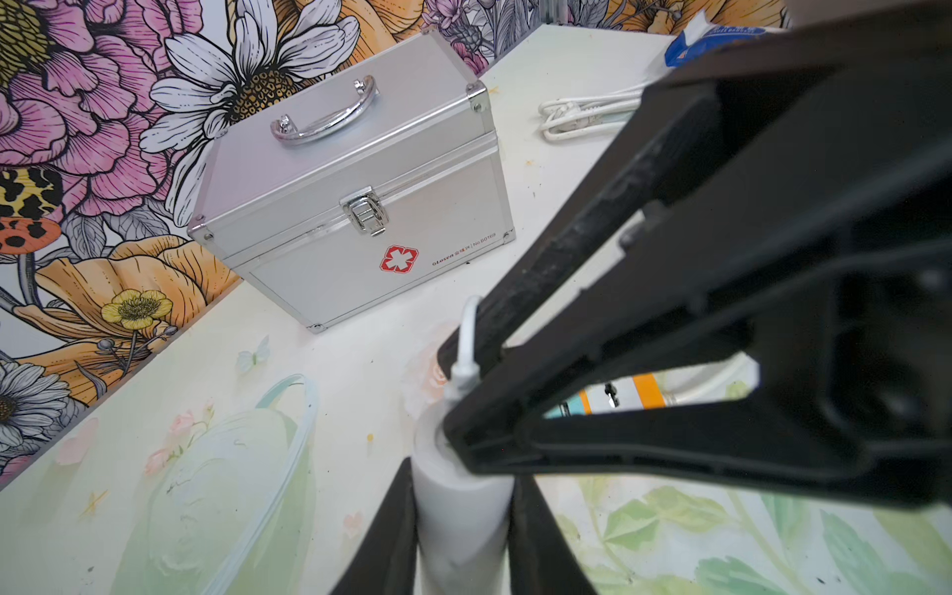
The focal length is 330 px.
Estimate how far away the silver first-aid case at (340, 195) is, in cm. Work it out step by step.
Real size ≈ 24.6 cm
Opposite edges: (216, 255), (493, 124)
Size in pixels = √((493 − 216)² + (255 − 124)²) = 306 px
Depth = focal length × real size ÷ size in pixels = 330 × 24.6 ÷ 306 = 26.5 cm
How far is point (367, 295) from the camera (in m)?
0.362
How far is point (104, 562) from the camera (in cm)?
30.7
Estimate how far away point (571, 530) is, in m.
0.229
